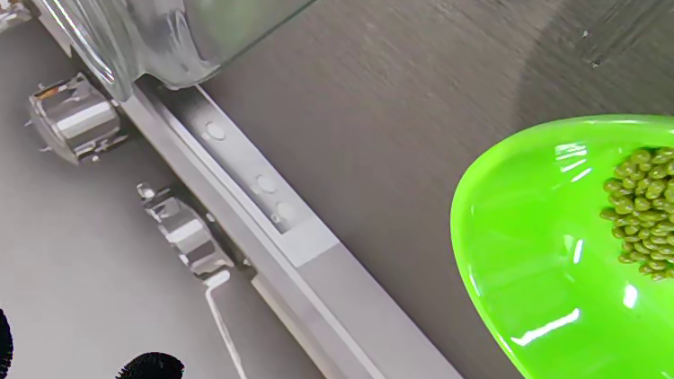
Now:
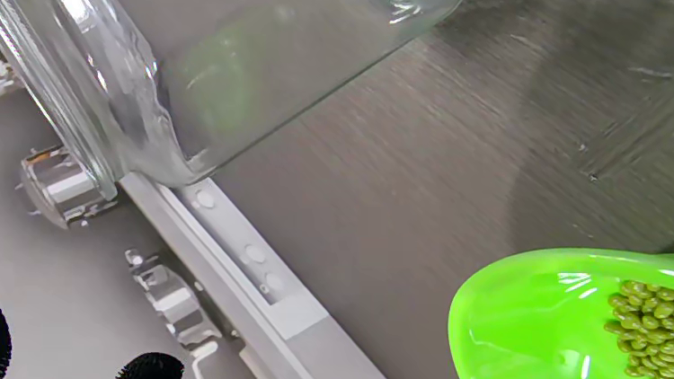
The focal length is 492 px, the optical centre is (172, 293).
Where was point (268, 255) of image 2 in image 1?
[278, 184]
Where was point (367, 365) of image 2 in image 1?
[375, 289]
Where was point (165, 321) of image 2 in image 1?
[178, 252]
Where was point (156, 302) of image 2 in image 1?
[169, 234]
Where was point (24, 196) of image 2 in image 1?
[34, 132]
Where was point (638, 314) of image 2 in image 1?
[631, 197]
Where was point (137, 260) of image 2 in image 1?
[148, 194]
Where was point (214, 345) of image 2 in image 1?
[226, 274]
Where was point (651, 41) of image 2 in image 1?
out of view
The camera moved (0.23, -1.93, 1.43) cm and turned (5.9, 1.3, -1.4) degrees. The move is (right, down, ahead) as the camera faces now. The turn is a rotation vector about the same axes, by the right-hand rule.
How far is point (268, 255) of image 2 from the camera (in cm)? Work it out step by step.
Match in image 1: (278, 184)
Lens distortion: small
Without the rotation = (278, 184) rotated by (-5.9, -1.3, 1.4) degrees = (267, 239)
Disparity in y = 239 - 255 = -16 px
Pixels from centre = 239 - 293 = -54 px
Depth = (focal length * move down - pixels from centre * move ahead) / disparity = (492 * (-1.93) - (-54) * 1.43) / (-16) = (-949.56 - (-77.22)) / (-16) = -872.34 / (-16) = 54.5 cm
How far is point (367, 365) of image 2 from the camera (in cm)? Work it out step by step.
Match in image 1: (375, 289)
Lens distortion: small
Without the rotation = (375, 289) rotated by (-5.9, -1.3, 1.4) degrees = (362, 344)
Disparity in y = 344 - 365 = -21 px
Pixels from centre = 344 - 293 = 51 px
Depth = (focal length * move down - pixels from centre * move ahead) / disparity = (492 * (-1.93) - 51 * 1.43) / (-21) = (-949.56 - 72.93) / (-21) = -1022.49 / (-21) = 48.7 cm
